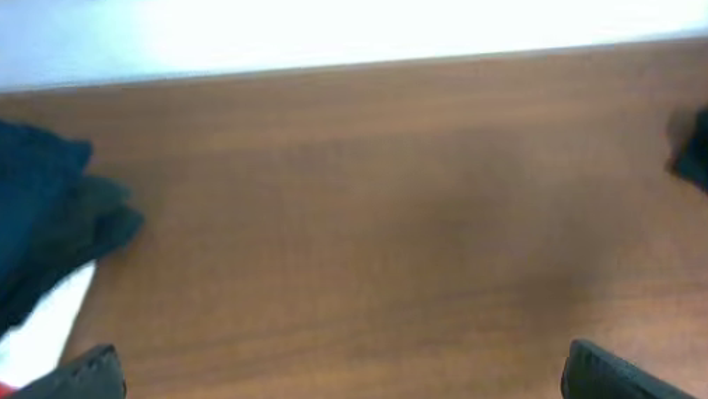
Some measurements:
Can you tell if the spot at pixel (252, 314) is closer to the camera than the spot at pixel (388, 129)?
yes
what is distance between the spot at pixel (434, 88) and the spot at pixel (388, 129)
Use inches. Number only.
4
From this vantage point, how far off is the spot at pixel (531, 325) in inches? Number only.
18
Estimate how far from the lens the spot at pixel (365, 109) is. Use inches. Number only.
24
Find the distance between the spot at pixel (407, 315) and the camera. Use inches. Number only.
18
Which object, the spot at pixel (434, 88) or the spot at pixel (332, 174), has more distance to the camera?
spot at pixel (434, 88)
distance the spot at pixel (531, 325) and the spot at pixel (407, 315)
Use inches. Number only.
5
